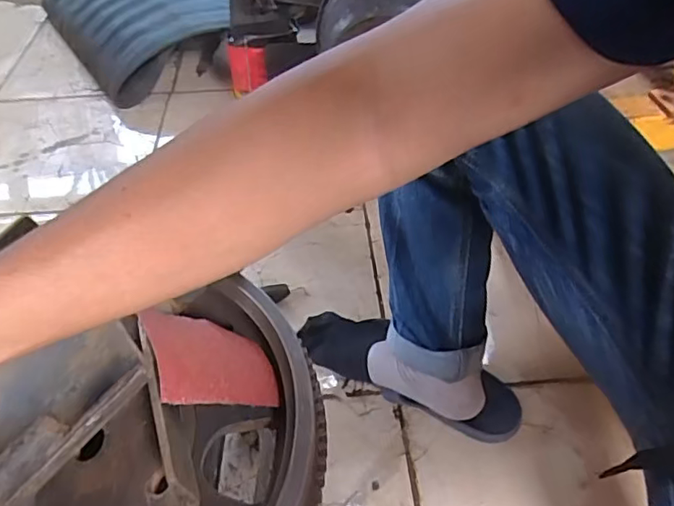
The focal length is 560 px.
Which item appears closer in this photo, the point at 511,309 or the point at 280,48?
the point at 511,309

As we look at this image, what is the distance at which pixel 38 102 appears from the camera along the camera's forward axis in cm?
125.3

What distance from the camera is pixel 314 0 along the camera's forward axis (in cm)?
108.1

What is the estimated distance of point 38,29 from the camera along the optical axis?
1.48 m

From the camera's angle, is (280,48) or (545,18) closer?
(545,18)

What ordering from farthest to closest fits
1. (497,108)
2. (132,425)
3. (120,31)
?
(120,31) > (132,425) > (497,108)

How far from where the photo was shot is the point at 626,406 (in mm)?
434

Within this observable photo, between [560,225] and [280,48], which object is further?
[280,48]

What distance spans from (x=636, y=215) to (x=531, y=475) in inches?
14.71

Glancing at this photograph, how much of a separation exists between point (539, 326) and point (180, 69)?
1.02m

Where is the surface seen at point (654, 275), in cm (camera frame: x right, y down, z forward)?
(24.0, 1.7, 42.1)

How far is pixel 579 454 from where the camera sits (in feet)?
2.22

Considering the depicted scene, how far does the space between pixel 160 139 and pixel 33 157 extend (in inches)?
10.86

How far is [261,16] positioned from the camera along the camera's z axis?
1120 millimetres

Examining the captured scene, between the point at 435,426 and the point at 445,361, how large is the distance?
0.15 m

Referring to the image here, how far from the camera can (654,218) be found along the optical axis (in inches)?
16.93

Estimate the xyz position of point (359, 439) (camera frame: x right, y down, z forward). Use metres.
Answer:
(0.028, 0.232, 0.692)

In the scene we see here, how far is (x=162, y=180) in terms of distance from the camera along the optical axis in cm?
24.8

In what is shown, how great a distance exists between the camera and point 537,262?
0.47 m

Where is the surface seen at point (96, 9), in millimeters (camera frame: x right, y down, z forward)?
(-598, -607, 1386)

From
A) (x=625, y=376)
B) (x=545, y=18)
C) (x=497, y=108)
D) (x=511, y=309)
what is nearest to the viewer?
(x=545, y=18)

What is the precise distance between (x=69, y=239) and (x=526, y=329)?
0.70m
